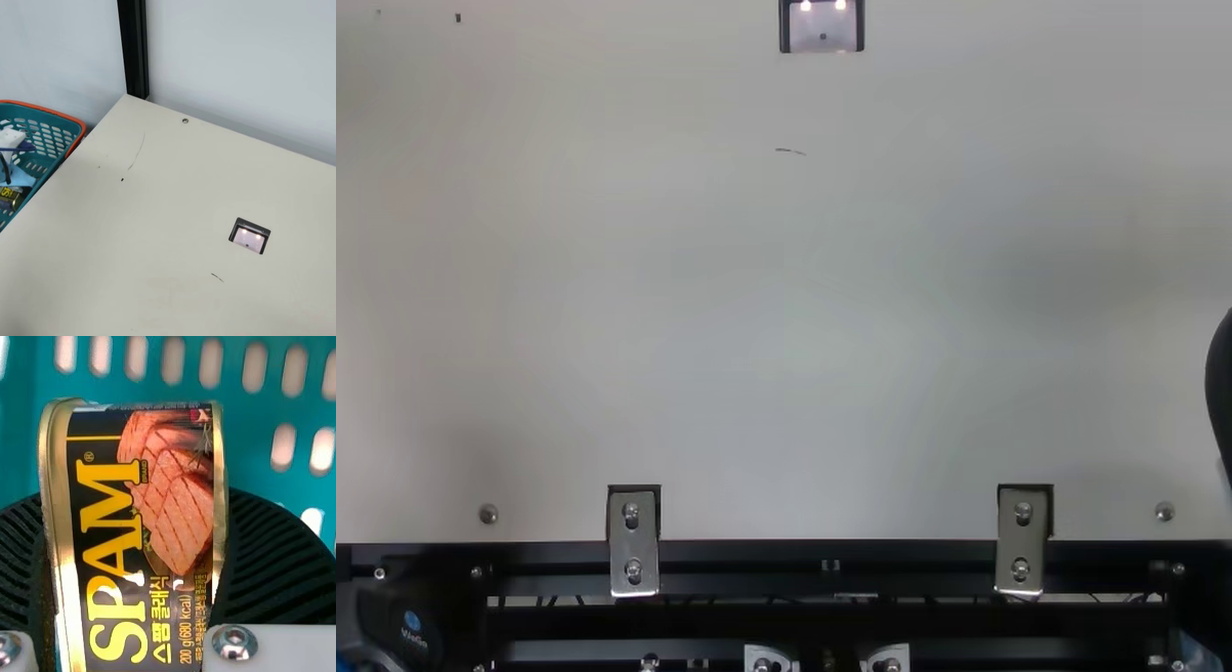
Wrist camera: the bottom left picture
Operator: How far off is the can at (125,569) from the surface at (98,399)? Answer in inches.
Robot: 4.5 in
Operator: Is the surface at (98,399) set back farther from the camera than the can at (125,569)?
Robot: Yep
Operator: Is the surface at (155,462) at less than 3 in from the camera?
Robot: Nope
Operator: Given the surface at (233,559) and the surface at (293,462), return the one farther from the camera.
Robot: The surface at (293,462)
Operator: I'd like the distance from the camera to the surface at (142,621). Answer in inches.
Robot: 4.4 in
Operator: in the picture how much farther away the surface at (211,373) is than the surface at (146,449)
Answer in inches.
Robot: 3.3 in
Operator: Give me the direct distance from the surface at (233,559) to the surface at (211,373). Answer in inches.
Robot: 4.6 in
